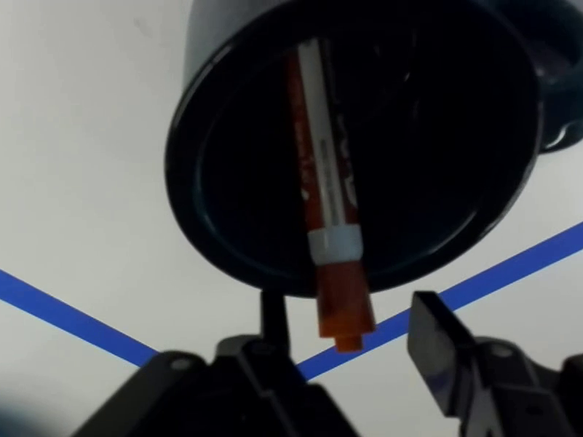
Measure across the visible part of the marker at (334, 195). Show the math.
Real size ≈ 1.6 cm
Endpoints: (304, 199), (354, 193)
Size in the image = √((354 − 304)² + (199 − 193)²) = 50 px
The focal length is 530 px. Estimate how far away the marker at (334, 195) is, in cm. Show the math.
Distance = focal length × real size / size in the image = 530 × 1.6 / 50 = 17.0 cm
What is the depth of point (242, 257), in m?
0.174
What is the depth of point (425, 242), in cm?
17.6
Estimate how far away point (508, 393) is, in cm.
10.1
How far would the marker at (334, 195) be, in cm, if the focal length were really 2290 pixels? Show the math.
Distance = focal length × real size / size in the image = 2290 × 1.6 / 50 = 73.3 cm
